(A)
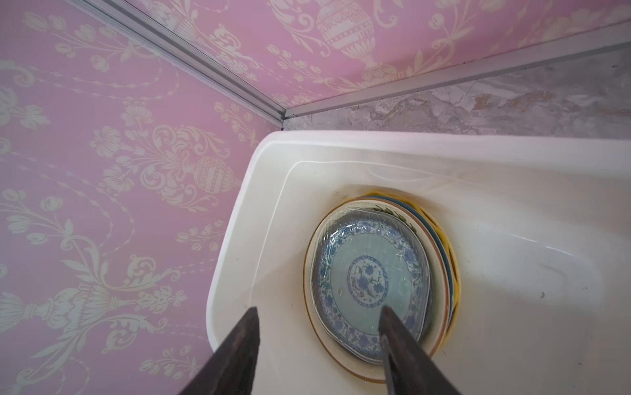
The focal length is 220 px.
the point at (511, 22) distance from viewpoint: 24.9 cm
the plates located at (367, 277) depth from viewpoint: 26.8 cm
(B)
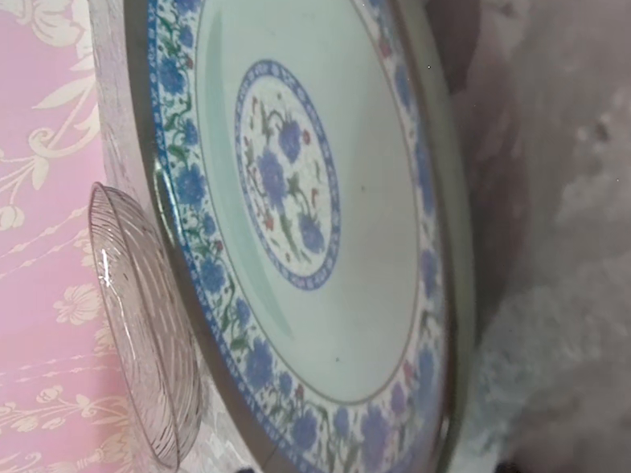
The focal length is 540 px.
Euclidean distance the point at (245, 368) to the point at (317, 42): 10.4 cm
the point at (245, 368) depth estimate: 17.6 cm
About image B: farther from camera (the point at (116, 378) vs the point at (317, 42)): the point at (116, 378)
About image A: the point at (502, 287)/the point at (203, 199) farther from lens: the point at (203, 199)
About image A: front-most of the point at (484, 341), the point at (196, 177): the point at (484, 341)
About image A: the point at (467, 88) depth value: 29.2 cm
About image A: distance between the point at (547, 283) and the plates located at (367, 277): 16.5 cm
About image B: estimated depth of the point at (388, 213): 10.0 cm
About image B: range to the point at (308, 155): 12.2 cm
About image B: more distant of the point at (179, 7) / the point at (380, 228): the point at (179, 7)
